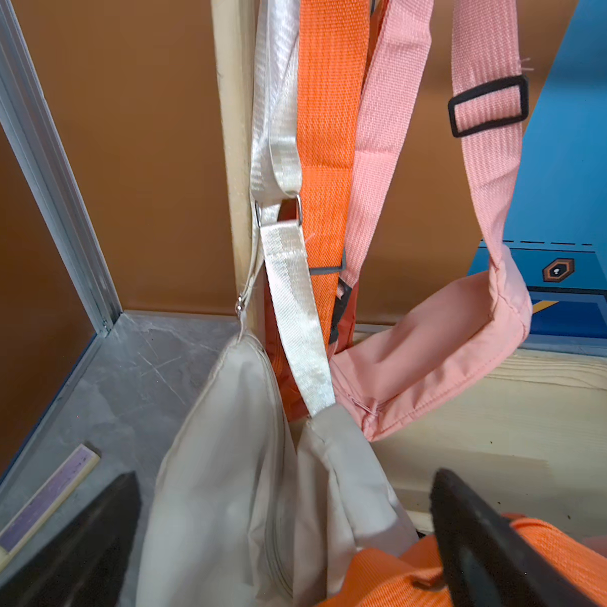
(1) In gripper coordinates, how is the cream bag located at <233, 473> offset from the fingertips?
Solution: left 0.046m, then down 0.163m, then forward 0.129m
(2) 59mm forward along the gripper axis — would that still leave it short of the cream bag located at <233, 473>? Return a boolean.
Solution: true
